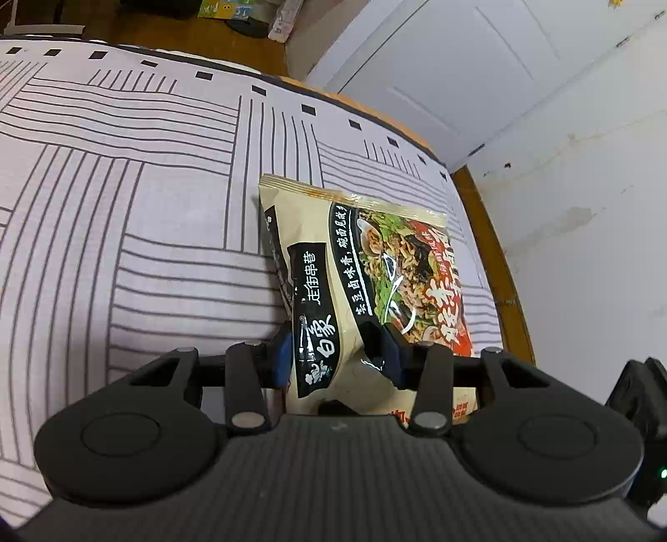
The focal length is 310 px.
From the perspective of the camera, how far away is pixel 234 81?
25.2 centimetres

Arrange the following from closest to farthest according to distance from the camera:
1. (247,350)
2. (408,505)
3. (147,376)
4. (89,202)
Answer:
1. (408,505)
2. (147,376)
3. (247,350)
4. (89,202)

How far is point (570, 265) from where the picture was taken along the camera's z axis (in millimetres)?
1080

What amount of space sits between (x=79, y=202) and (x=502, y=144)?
1.712 m

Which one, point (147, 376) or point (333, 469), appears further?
point (147, 376)

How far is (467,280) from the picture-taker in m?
0.312

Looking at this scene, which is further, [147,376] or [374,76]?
[374,76]

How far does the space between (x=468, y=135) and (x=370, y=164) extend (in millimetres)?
1354

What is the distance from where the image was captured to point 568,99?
104.9 centimetres

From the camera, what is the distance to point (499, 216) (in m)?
1.411

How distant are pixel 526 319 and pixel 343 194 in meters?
1.401

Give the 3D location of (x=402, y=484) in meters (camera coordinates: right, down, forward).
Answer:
(0.011, 0.038, 0.042)

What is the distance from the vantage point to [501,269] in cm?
137.1

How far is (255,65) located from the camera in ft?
3.483

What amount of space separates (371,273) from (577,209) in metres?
1.397

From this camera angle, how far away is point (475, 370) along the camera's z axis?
93 millimetres

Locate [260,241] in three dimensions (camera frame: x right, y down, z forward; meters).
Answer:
(-0.048, -0.011, 0.190)

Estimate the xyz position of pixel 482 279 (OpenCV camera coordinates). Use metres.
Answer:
(0.174, 0.024, 0.345)

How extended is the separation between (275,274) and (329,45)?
41.94 inches

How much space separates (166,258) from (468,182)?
1686mm

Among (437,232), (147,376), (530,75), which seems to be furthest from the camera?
(530,75)

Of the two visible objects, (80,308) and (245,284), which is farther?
(245,284)

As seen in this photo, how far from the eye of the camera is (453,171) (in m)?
1.640
